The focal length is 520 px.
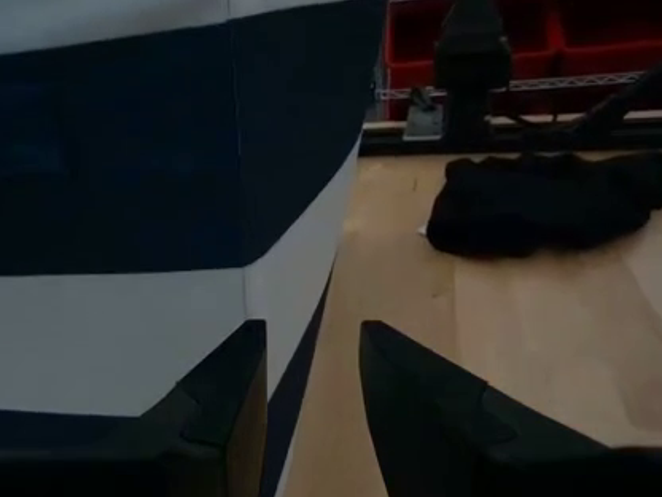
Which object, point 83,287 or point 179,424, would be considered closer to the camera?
point 179,424

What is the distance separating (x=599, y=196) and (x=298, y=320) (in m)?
0.385

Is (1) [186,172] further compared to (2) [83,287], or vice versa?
(2) [83,287]

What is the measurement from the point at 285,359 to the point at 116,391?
0.064 metres

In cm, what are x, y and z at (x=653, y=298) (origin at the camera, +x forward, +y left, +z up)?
(40.2, -23.3, -3.7)

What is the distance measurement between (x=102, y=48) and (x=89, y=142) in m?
0.025

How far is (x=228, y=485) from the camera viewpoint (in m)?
0.060

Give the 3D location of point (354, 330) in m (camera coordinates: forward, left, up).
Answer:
(0.386, -0.016, -0.061)

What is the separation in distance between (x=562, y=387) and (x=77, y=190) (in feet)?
0.977

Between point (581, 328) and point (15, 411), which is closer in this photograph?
point (15, 411)

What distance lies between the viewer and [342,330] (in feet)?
1.267

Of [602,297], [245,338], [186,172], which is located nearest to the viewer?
[245,338]

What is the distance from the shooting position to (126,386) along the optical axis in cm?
18.0

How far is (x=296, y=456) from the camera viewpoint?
0.286m

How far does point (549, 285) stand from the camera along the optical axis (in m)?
0.424

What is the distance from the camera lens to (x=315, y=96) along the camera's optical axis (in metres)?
0.174

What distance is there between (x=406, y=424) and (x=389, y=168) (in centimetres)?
63.3

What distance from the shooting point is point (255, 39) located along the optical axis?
12.2 cm

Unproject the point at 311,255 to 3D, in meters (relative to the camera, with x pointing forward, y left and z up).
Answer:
(0.214, 0.009, -0.003)

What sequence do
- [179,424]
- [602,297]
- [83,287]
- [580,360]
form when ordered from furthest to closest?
[602,297] → [580,360] → [83,287] → [179,424]

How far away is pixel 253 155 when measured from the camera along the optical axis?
0.136 m

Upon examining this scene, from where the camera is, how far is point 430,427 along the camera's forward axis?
0.243ft

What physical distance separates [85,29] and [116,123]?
0.023 meters
